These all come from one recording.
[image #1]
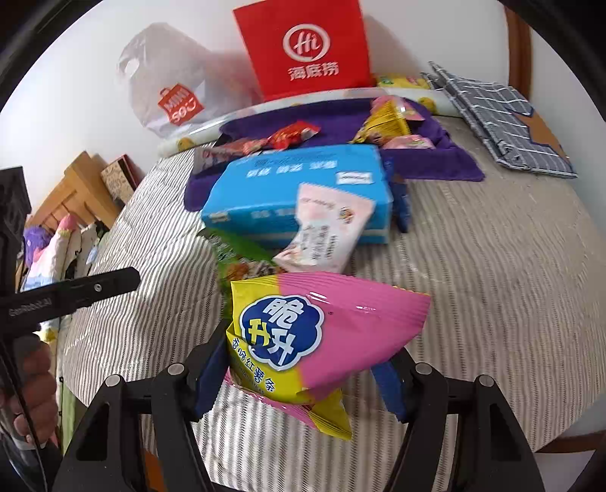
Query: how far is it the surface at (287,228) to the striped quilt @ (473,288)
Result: 0.165 m
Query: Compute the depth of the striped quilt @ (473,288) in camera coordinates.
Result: 0.153 m
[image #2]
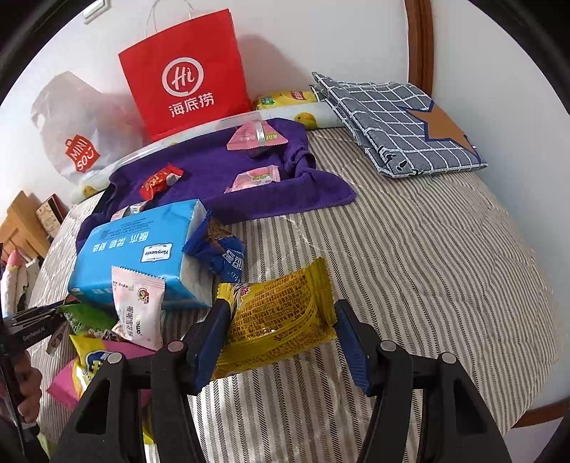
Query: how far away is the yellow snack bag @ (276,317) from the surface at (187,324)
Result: 0.110 m
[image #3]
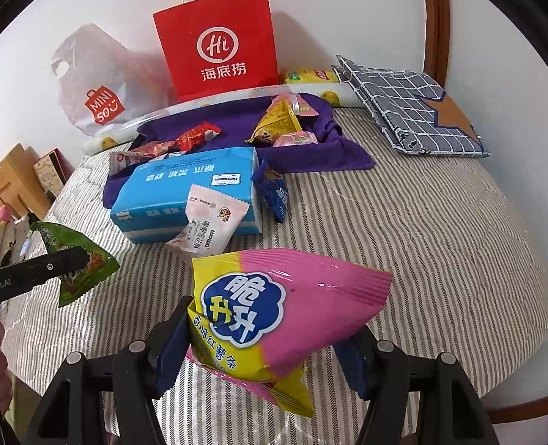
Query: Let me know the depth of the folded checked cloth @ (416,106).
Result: 0.378 m
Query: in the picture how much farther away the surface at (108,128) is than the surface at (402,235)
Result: 0.193 m
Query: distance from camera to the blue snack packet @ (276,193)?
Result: 0.235 m
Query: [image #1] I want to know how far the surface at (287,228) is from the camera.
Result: 0.186 m
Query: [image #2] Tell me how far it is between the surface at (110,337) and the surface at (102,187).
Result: 0.397 m
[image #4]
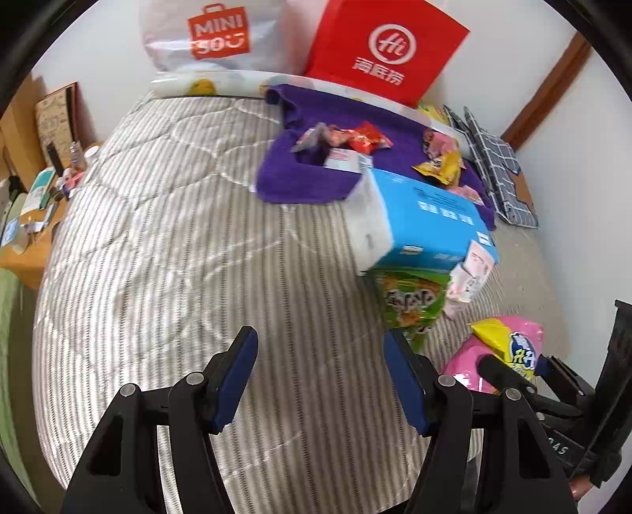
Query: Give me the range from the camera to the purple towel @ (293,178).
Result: 0.205 m
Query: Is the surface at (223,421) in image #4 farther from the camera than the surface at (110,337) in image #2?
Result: no
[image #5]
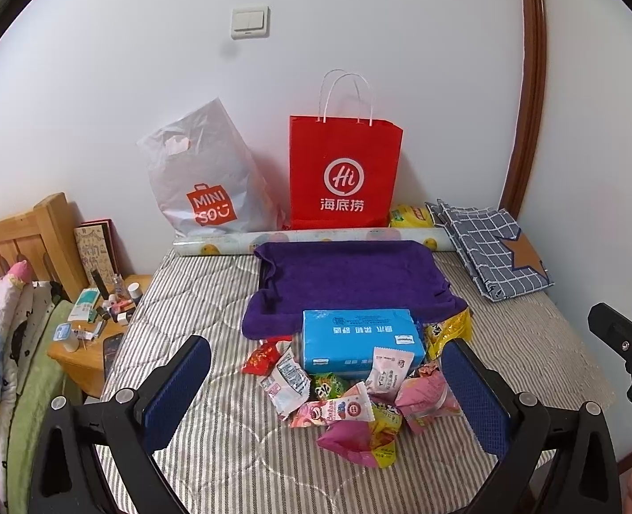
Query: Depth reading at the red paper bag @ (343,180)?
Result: 0.563 m
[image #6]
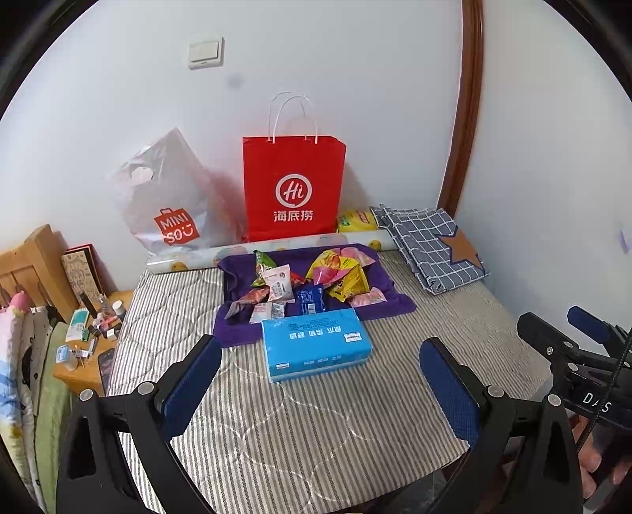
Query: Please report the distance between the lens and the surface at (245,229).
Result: 0.656 m
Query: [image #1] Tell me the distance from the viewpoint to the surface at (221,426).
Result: 0.137 m
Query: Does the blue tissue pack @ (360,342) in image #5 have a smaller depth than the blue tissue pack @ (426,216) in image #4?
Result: no
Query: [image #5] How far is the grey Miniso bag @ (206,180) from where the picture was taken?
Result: 0.486 m
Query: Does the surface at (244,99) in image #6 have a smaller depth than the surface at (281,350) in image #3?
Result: no
